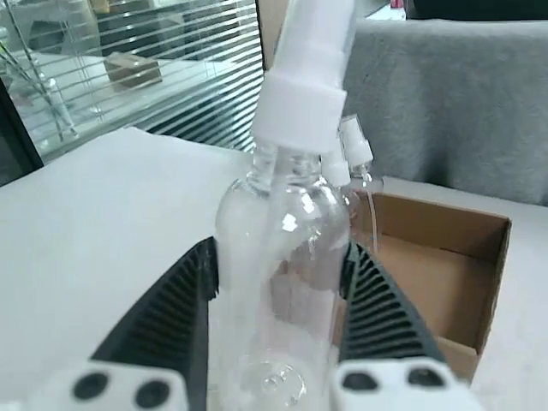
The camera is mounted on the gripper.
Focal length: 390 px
Q1. For this image, determine the depth of the bottle located at [278, 215]. Answer in cm. Tell me briefly.
A1. Depth: 11.5 centimeters.

Q2. How distant is pixel [204, 187] from the bottle located at [278, 215] in cm? Tell me briefly.
A2. It's about 47.9 centimeters.

Q3. How far apart are pixel [271, 116] and pixel [86, 116] in real space, point to point in cm? Tell me briefly.
A3. Somewhere around 88.4 centimeters.

Q4. When you look at this picture and think about how far things are from the camera, which would you say is nearer, pixel [395, 204] or pixel [86, 116]? Tell me briefly.
A4. Pixel [395, 204] sits closer.

